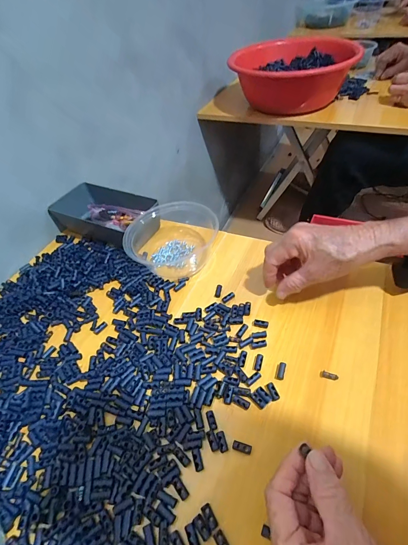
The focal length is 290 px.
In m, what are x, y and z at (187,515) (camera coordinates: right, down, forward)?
(-0.013, 0.211, 0.252)

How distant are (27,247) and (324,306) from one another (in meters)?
0.48

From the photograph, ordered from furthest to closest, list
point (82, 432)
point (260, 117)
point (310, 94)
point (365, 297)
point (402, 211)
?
point (402, 211), point (260, 117), point (310, 94), point (365, 297), point (82, 432)

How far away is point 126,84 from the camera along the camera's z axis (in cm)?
62.8

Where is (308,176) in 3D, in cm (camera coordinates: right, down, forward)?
(37.6, -33.9, 100.5)

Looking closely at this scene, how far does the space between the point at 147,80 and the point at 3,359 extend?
24.16 inches

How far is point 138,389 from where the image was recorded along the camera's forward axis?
333 mm

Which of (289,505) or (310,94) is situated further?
(310,94)

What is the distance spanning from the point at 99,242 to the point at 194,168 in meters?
0.52

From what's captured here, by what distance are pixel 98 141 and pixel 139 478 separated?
1.921 feet

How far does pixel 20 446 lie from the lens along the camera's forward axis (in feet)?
1.03

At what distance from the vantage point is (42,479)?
0.962ft

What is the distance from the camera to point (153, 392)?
0.33m

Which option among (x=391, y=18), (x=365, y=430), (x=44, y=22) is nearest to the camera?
(x=365, y=430)

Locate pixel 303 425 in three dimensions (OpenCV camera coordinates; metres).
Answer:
(0.101, 0.153, 0.281)

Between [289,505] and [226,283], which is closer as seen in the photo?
[289,505]

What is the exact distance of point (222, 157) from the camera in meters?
1.41

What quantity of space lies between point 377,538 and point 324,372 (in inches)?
5.44

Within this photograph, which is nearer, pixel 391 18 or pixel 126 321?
pixel 126 321

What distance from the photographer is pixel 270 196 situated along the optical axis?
3.814 feet

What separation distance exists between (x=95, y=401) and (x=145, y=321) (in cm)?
10.8

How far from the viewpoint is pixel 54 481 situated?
0.29m

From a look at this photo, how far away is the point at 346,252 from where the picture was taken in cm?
30.4
